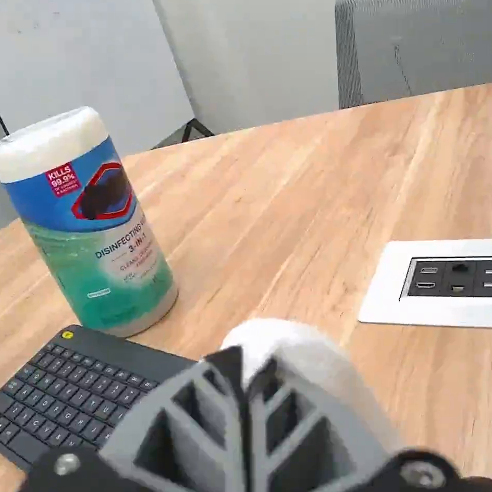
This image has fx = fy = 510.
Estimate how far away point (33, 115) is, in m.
2.154
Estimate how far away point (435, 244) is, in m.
0.479
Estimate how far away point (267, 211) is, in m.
0.661
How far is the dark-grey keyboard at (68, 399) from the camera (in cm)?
41.7
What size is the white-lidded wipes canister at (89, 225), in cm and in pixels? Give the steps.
Physical size ≈ 21.7 cm
Edges: (36, 123), (144, 328)
Size in the image = sqrt((144 - 36)^2 + (328 - 123)^2) = 232 px
